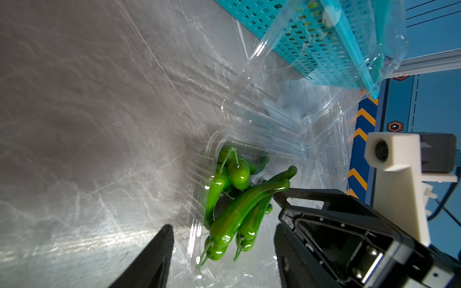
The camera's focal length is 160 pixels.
After flipping this image so left swaps with right, is the teal perforated plastic basket at pixel (305, 44) on the right or left?
=> Left
Could the gripper sweep through the whole right half of the photo and hit the part of the teal perforated plastic basket at pixel (305, 44)?
=> Yes
